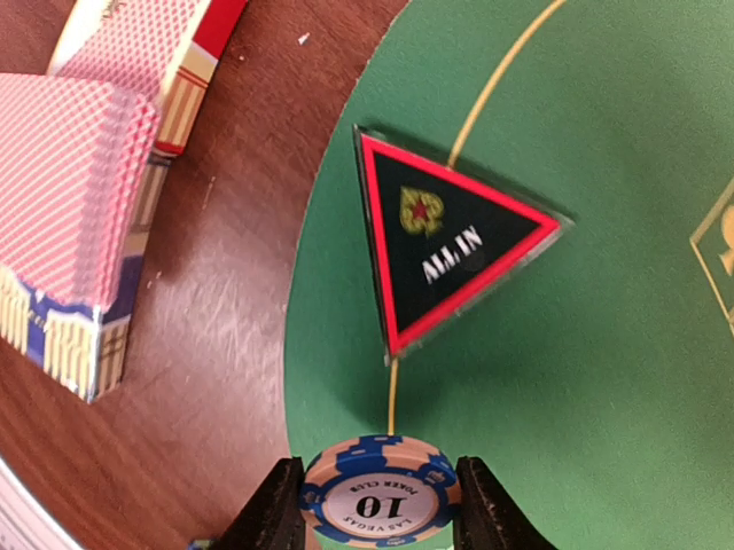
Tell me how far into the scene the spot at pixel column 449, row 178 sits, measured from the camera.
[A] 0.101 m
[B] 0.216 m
A
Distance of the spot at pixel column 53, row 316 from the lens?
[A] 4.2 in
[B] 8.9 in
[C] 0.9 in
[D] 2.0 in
A
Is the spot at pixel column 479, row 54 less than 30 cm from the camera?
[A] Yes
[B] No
A
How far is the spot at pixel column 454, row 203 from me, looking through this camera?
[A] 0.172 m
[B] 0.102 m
B
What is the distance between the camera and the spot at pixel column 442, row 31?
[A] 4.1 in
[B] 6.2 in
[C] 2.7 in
A
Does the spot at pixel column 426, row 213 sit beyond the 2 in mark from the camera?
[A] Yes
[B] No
A
